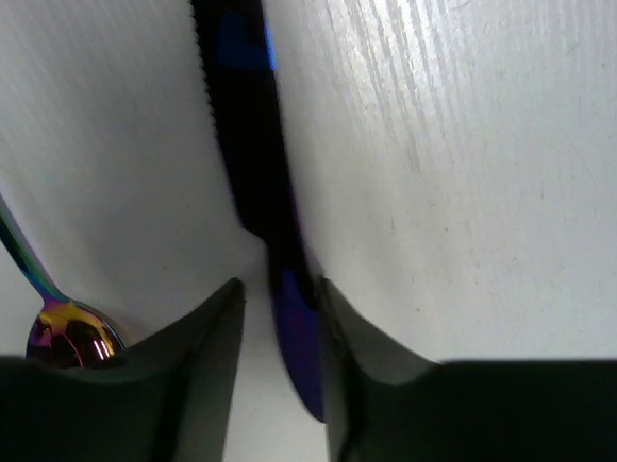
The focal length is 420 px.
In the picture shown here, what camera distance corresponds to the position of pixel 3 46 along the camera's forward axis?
10.7 cm

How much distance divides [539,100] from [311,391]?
0.449ft

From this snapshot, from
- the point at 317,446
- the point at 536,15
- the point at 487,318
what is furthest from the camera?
the point at 317,446

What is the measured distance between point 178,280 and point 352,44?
0.312ft

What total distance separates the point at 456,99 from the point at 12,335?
176mm

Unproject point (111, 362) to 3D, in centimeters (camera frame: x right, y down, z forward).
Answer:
(-3.6, 2.4, 7.3)

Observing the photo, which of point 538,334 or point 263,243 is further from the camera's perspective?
point 538,334

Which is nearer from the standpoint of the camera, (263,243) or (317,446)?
(263,243)

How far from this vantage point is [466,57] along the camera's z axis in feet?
0.39

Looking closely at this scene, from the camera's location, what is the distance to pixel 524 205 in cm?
14.2

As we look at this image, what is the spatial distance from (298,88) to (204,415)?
87 mm

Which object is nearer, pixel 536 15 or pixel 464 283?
pixel 536 15

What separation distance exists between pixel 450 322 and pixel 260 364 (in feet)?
0.26

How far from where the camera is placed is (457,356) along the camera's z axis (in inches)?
6.85

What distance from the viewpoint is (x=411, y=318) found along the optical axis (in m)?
0.16

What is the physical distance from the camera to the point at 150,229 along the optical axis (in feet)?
0.44

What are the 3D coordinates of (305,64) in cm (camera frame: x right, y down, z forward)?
(-0.1, -4.6, 11.5)

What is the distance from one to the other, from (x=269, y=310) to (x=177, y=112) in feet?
0.25

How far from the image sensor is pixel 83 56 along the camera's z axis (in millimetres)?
110

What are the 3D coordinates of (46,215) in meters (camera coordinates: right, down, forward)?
(-0.084, -0.005, 0.130)

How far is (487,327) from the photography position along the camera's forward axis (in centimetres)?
16.7

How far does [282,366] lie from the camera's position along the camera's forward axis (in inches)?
6.66

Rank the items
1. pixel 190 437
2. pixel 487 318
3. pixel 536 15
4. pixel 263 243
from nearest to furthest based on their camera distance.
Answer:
pixel 190 437 < pixel 536 15 < pixel 263 243 < pixel 487 318
